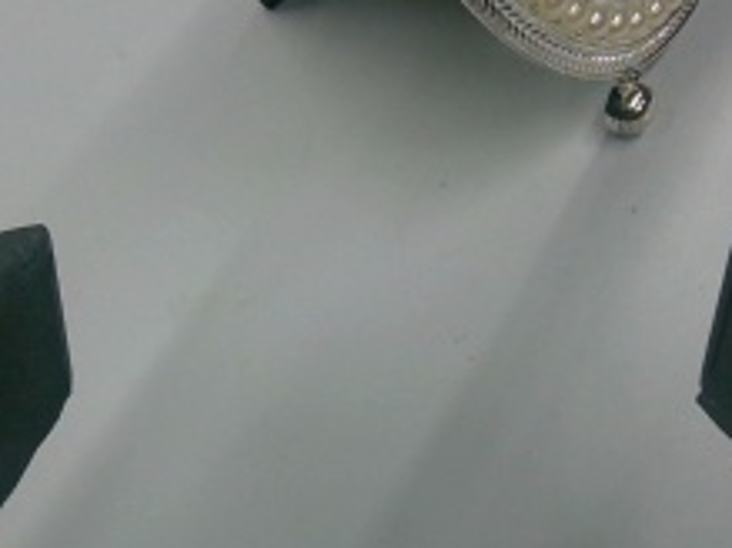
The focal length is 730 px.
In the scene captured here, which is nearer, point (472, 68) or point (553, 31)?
point (553, 31)

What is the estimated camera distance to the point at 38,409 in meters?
0.083

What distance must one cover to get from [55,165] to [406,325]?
0.121 meters

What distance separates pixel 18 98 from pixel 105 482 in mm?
139

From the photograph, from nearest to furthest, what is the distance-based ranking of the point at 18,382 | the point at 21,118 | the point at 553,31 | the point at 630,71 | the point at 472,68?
1. the point at 18,382
2. the point at 553,31
3. the point at 630,71
4. the point at 472,68
5. the point at 21,118

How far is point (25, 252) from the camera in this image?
84 mm

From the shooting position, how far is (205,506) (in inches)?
5.91

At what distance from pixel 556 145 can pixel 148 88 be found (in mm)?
123

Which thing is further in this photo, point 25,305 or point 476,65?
point 476,65

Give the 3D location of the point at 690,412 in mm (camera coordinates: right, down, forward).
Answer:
(62, 27, 141)

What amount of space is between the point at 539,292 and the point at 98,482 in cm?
10.6

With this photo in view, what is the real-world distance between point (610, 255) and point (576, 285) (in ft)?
0.034

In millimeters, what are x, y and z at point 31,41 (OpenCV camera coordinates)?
(-115, -80, 247)

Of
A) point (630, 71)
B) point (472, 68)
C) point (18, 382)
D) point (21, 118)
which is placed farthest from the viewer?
point (21, 118)

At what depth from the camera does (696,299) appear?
0.500ft

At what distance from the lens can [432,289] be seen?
166mm

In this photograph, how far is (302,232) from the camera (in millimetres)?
182

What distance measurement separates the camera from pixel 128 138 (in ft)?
0.694

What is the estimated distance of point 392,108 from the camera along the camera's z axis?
197 millimetres

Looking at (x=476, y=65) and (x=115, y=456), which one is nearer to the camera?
(x=115, y=456)

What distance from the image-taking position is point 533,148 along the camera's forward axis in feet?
0.593

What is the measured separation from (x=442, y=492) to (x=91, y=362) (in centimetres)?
9.1

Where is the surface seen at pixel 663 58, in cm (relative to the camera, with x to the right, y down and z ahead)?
(7.5, -5.4, 18.7)
